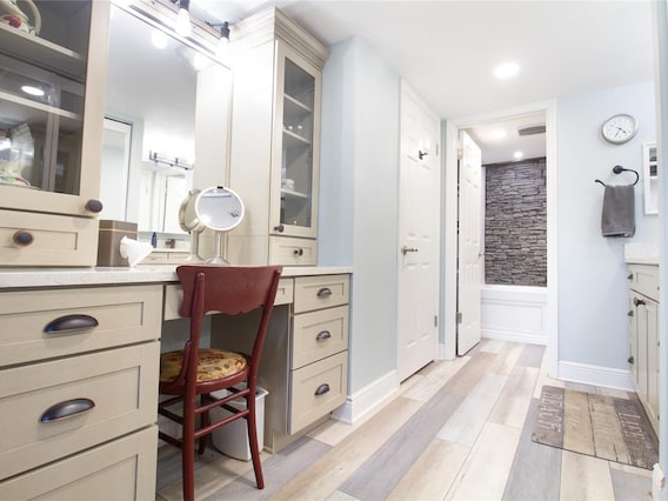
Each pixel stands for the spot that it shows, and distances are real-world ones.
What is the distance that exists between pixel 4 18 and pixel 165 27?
807 mm

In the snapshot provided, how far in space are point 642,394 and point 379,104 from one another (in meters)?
2.41

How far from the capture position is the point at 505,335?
153 inches

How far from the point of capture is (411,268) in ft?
8.57

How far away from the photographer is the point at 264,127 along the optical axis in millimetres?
1865

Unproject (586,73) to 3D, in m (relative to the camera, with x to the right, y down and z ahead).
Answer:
(1.84, -1.29, 2.36)

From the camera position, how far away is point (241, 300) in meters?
1.20

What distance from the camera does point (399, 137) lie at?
2.42 m

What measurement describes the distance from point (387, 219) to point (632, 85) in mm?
2189

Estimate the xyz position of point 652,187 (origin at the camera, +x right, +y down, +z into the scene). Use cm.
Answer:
(236, -47, 238)

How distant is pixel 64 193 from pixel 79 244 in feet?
0.55

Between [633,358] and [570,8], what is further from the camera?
[633,358]

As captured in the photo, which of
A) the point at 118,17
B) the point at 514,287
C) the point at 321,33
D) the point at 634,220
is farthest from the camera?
the point at 514,287

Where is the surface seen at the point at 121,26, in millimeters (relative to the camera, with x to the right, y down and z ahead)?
(-981, -1037, 1564)

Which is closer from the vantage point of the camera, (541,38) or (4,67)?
(4,67)

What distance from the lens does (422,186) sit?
2.82 meters

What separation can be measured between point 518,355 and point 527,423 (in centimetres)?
155

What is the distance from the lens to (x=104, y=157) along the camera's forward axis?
144 cm

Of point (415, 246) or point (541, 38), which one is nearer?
point (541, 38)

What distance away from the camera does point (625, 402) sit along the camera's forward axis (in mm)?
2145

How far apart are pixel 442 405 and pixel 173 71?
2.51m

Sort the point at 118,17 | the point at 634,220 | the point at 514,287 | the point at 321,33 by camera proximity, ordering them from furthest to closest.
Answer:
the point at 514,287 > the point at 634,220 > the point at 321,33 > the point at 118,17

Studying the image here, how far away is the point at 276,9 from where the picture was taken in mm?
1772
